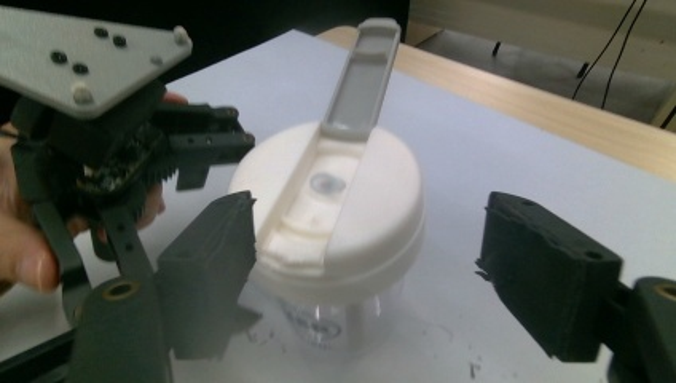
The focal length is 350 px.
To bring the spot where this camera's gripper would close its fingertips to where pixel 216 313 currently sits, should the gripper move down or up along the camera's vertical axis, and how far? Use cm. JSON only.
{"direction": "down", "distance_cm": 1.8}

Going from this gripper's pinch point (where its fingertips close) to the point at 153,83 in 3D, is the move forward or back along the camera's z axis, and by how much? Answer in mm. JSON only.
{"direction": "forward", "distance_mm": 32}

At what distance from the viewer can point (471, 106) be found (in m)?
0.36

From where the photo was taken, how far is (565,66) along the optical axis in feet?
5.33

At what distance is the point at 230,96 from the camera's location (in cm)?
42.1

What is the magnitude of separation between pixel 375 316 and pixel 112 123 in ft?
0.57

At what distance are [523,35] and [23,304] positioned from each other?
5.077 feet

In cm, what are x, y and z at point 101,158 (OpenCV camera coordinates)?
(-9.2, -1.3, 13.4)

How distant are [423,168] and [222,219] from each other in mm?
245

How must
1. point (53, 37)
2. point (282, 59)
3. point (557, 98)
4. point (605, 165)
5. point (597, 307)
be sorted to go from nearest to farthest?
point (597, 307) → point (53, 37) → point (605, 165) → point (557, 98) → point (282, 59)

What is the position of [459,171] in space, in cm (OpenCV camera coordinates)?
(10.5, -1.7, 29.7)

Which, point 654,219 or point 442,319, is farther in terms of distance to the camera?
point 654,219

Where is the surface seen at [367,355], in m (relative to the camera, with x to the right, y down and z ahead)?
(0.017, 0.095, 0.200)

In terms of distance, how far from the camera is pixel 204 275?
66 millimetres

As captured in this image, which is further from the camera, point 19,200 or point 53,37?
point 19,200

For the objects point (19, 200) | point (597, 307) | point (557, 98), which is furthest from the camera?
point (557, 98)

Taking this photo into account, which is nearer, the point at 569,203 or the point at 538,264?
the point at 538,264

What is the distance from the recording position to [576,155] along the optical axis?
0.973ft

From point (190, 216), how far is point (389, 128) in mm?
203

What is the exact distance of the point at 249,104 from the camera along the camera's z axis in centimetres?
40.3

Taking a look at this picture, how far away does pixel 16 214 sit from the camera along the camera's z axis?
0.480ft

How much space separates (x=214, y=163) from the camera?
0.20 meters

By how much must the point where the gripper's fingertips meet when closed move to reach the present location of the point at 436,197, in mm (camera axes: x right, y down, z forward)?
(71, -2, 167)

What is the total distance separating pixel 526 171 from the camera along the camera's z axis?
290 millimetres

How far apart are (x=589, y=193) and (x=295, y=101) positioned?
29.6cm

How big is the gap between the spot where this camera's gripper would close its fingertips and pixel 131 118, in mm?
98

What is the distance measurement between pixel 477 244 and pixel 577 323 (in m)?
0.18
